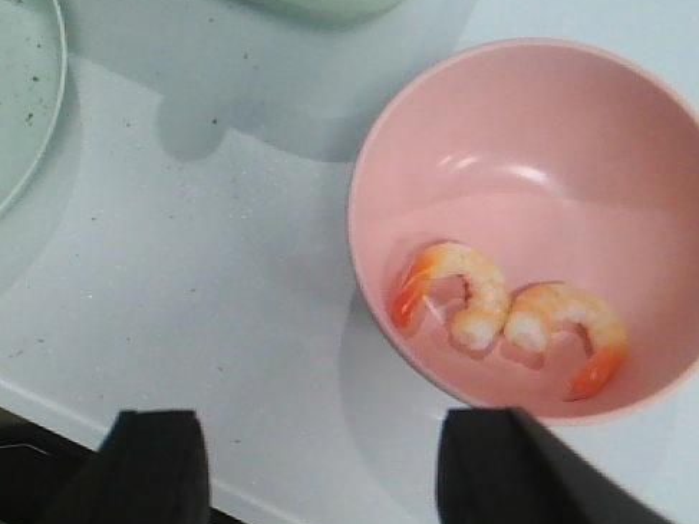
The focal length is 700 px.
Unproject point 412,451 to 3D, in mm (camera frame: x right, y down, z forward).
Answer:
(25, 74, 275)

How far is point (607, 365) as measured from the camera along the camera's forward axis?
25.9 cm

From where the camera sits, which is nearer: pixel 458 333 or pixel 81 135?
pixel 458 333

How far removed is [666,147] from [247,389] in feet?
0.593

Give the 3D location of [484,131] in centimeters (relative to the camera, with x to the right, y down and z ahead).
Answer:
(5.3, -5.2, 28.3)

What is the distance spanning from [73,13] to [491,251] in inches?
8.23

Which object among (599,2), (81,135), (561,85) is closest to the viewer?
(561,85)

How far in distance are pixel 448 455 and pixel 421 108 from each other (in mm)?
175

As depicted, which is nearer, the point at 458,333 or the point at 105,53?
the point at 458,333

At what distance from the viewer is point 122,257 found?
0.285 metres

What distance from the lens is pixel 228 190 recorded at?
29.6 centimetres

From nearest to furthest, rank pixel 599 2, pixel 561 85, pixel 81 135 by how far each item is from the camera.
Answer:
pixel 561 85
pixel 81 135
pixel 599 2

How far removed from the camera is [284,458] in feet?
0.887

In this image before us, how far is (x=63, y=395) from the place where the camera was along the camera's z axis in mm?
270

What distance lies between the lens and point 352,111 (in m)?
0.309

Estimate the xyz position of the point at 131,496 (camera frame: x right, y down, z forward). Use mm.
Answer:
(-27, 29, 86)

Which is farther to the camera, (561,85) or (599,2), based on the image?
(599,2)

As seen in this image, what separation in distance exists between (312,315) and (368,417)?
0.046 metres

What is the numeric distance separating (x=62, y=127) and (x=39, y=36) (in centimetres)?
4.1

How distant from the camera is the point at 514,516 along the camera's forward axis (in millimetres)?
87

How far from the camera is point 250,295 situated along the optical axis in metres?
0.285

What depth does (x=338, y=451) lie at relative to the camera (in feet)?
0.894

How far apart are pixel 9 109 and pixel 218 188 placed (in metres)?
0.094
